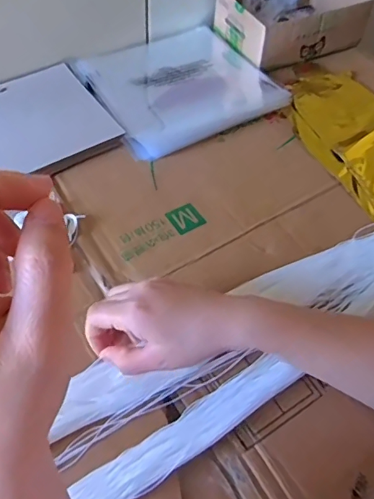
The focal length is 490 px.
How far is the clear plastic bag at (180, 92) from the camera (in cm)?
65.4
